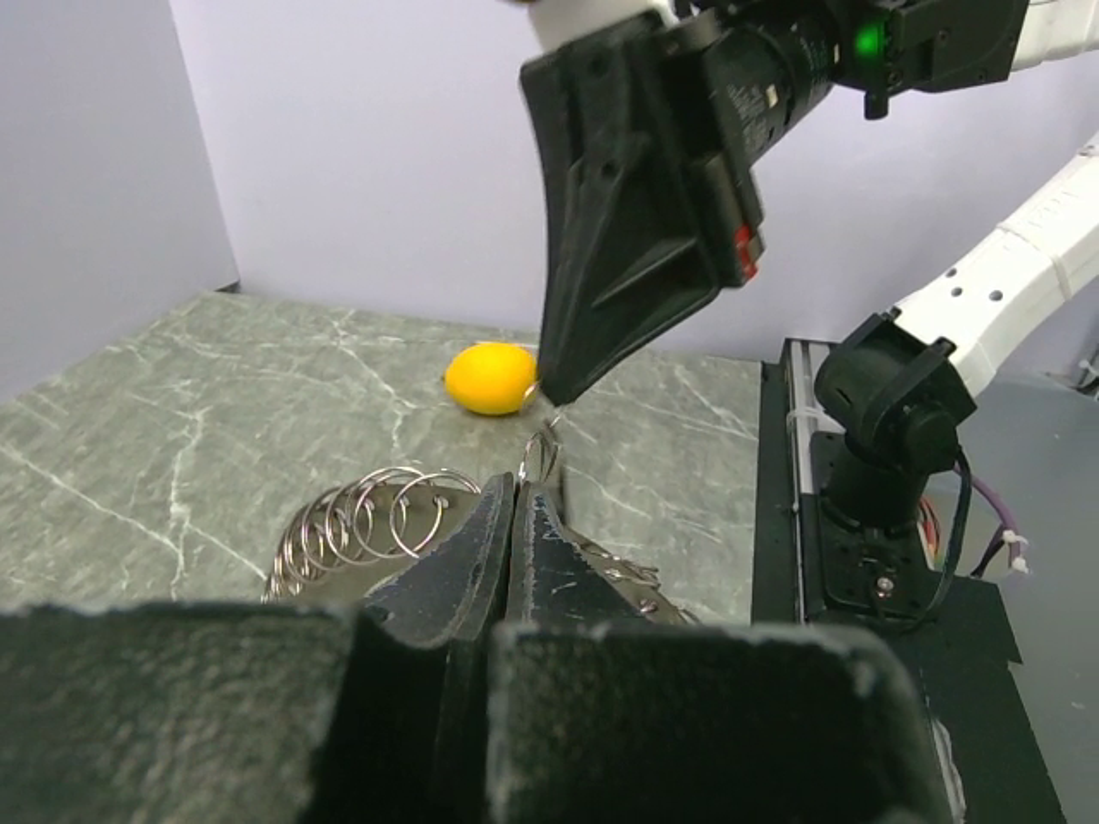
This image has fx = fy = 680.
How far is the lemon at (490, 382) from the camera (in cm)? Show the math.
True size ≈ 6.8 cm
Endpoints: (490, 342), (490, 416)
Size in the image = 416 − 342 = 74 px
Depth = focal length × true size / size in the image = 680 × 6.8 / 74 = 62.5 cm
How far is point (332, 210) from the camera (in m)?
0.82
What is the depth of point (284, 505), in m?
0.52
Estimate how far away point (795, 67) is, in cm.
26.8
